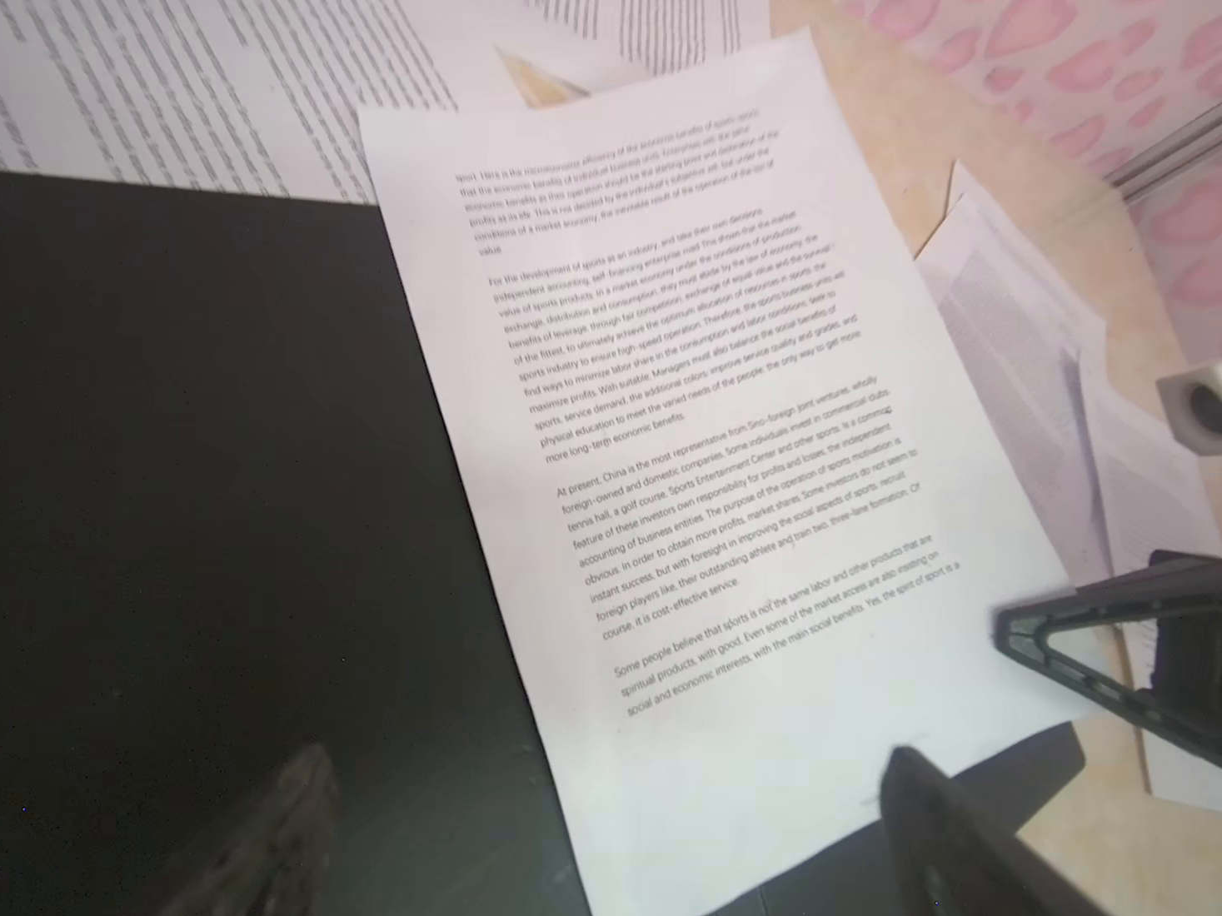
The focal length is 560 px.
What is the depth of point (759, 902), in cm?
20.0
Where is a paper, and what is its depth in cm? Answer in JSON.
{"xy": [764, 537], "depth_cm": 22.8}
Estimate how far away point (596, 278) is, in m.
0.245
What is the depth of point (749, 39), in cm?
37.6
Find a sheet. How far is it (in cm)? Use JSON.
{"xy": [608, 24], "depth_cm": 31.2}
